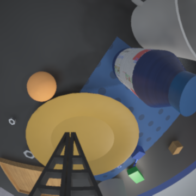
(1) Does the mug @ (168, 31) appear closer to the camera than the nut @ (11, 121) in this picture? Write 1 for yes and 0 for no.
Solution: 1
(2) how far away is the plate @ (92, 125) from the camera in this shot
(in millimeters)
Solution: 214
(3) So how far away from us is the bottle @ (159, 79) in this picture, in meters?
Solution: 0.084
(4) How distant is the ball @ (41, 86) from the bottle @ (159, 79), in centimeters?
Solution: 12.9
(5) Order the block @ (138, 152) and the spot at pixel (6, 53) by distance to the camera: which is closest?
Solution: spot at pixel (6, 53)
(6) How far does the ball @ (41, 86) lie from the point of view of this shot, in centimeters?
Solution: 13.8
